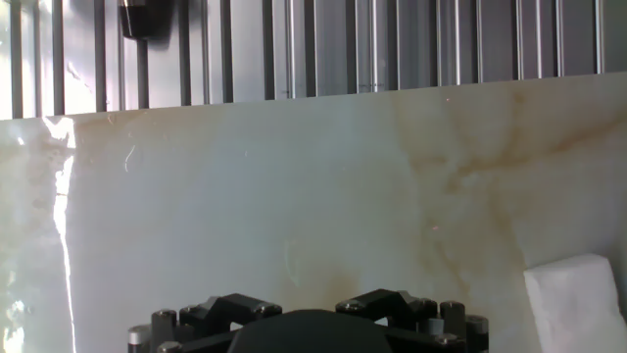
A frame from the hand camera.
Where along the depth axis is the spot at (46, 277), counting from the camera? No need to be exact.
42cm
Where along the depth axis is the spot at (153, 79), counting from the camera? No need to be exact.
42cm
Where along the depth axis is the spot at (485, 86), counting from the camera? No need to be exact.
43cm
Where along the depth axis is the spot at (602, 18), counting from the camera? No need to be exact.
43cm
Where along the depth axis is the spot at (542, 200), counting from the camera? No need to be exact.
43cm
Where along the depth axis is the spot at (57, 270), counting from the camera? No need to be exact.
42cm
